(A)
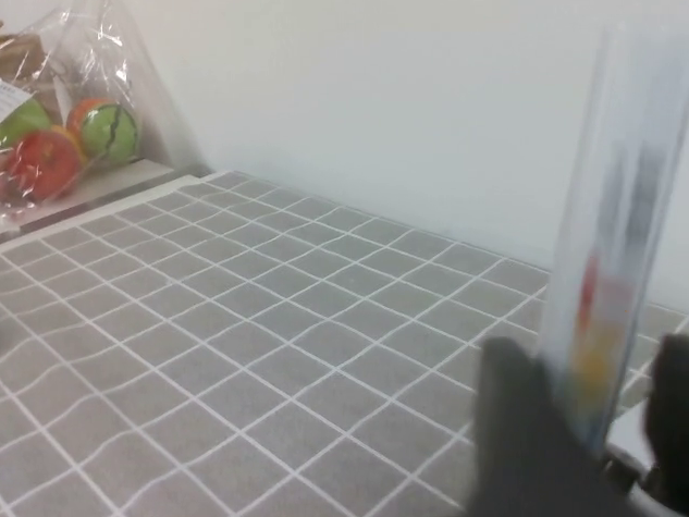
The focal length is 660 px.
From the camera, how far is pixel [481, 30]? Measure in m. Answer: That's 0.538 m.
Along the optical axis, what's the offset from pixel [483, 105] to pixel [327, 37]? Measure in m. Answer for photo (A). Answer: By about 0.107 m.
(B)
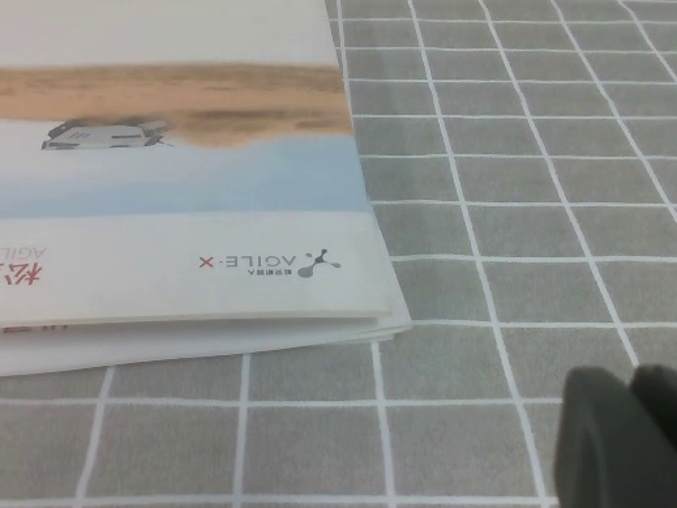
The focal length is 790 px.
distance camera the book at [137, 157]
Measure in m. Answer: It's roughly 0.363 m from the lens.
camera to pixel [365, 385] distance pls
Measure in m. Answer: 0.280 m, roughly.
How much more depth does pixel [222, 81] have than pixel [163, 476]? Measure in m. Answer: About 0.177 m further away.
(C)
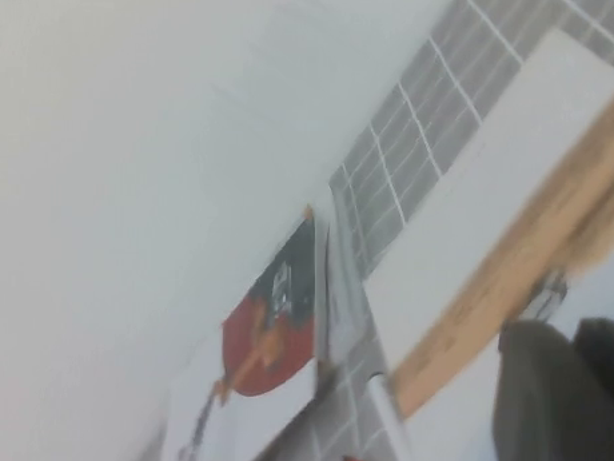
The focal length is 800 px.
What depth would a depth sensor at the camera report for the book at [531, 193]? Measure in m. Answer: That's 0.484 m.
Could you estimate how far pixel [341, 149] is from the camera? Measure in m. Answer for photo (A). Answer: It's roughly 0.735 m from the lens.
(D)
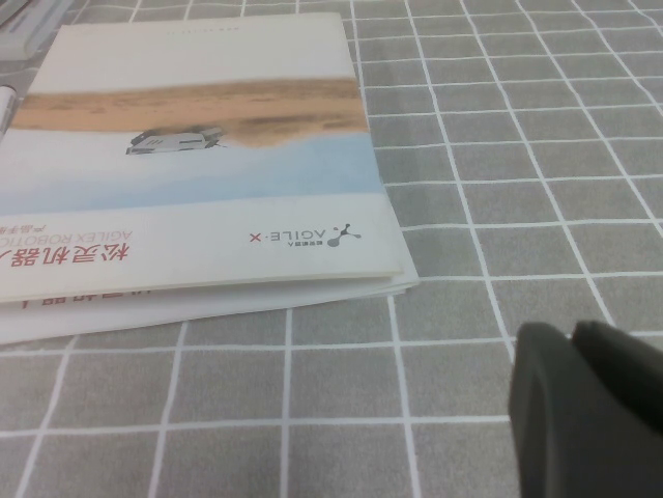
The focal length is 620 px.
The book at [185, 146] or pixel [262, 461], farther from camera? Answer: The farther one is the book at [185, 146].
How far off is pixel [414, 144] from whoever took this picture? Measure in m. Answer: 0.402 m from the camera.
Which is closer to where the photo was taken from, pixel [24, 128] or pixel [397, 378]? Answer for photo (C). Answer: Pixel [397, 378] sits closer.
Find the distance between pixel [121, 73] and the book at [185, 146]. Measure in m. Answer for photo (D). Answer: 0.119 m
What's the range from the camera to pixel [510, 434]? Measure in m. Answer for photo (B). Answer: Its depth is about 0.267 m.
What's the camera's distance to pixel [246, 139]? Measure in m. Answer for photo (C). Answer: It's roughly 0.812 m from the lens.
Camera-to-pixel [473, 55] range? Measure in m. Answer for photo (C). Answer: 0.686 m from the camera.
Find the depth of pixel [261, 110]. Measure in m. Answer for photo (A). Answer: Looks like 0.814 m.
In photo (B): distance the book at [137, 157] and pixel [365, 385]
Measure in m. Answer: It's about 0.160 m.
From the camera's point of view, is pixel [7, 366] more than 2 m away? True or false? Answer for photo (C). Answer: false
